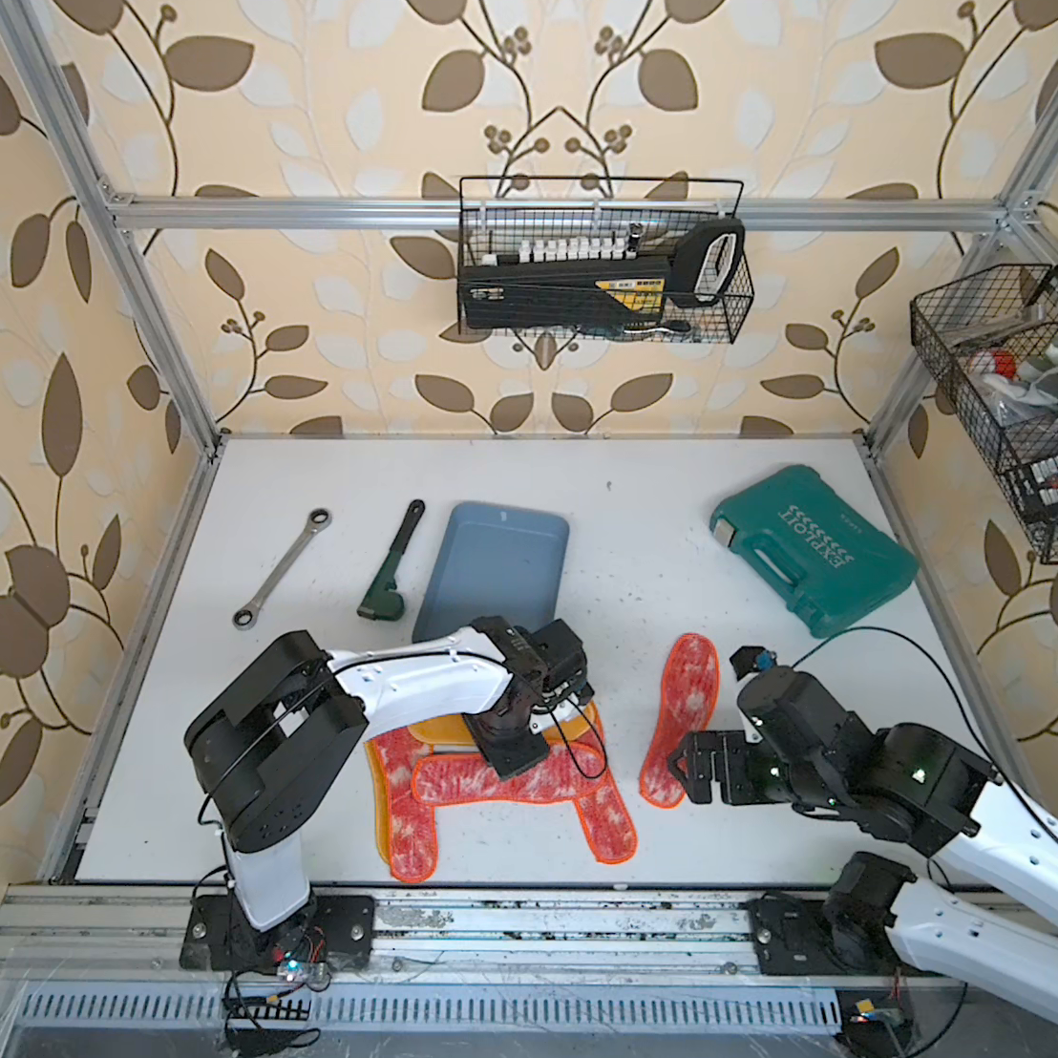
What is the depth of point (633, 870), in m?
0.811
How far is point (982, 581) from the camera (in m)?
1.008
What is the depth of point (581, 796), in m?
0.843
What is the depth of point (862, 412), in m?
1.230
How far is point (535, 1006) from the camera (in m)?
0.719
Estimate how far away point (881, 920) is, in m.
0.630
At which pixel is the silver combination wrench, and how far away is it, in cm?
(245, 619), 100.2 cm
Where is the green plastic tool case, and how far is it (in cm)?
(837, 570), 99.9 cm
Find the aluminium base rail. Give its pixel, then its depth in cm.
(447, 959), 74.3 cm
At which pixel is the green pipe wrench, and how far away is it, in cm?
(384, 601), 101.1 cm
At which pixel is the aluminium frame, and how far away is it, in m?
(195, 420), 1.206 m
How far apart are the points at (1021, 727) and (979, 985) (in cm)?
47.9
